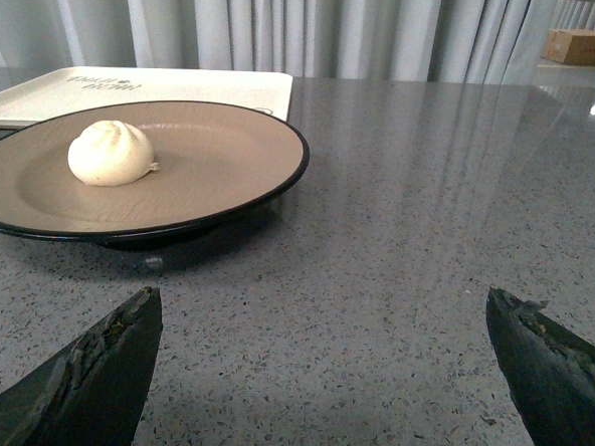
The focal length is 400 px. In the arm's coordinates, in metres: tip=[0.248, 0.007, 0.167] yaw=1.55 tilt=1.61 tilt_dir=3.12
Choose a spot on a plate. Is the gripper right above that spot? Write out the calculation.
Plate: pixel (227, 157)
Spot straight below the gripper: below the image
Offset right in the image ≈ -0.056 m
Offset up in the image ≈ 0.228 m
Image right, in the arm's axes = (cos(yaw), sin(yaw)) = (cos(1.55), sin(1.55)) = (0.021, 1.000)
Image up, in the arm's axes = (-sin(yaw), cos(yaw)) = (-1.000, 0.021)
Move = offset right × image right + offset up × image up = -0.056 × (0.021, 1.000) + 0.228 × (-1.000, 0.021) = (-0.229, -0.051) m
Goal = tip + move = (0.248, 0.007) + (-0.229, -0.051) = (0.019, -0.044) m
Length of the move = √((-0.229)² + (-0.051)²) = 0.235 m
Lined up (within 0.02 m)? 0.235 ≥ 0.02, so no
